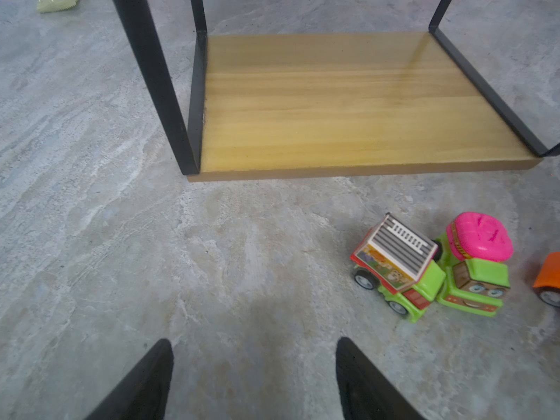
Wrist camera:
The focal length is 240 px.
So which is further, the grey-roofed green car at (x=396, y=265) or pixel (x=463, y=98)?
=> pixel (x=463, y=98)
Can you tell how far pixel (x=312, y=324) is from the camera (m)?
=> 0.143
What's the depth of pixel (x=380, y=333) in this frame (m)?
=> 0.145
